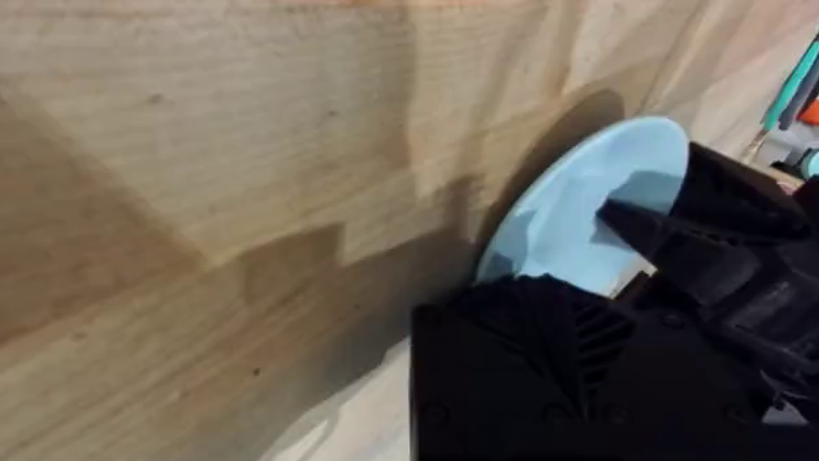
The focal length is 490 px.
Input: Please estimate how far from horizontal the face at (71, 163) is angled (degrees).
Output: 0°
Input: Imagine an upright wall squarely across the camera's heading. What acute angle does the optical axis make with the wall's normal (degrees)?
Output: 30°
